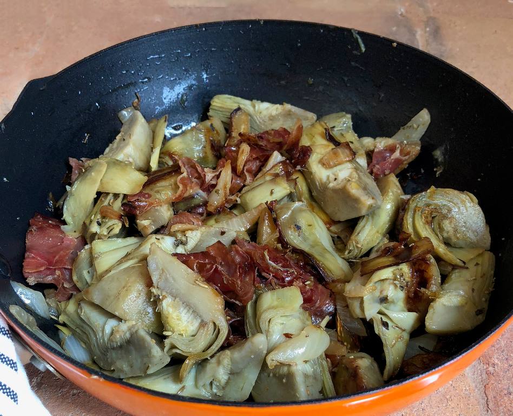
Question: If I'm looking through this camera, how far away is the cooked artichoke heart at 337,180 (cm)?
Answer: approximately 34.6 cm

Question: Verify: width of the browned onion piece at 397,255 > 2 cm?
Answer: no

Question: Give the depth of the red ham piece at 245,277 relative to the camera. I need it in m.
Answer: approximately 0.312 m

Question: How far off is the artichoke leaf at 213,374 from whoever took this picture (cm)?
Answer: approximately 28.6 cm

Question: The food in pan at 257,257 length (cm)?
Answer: approximately 21.0 cm

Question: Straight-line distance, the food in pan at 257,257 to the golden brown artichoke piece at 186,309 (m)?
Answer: approximately 0.042 m

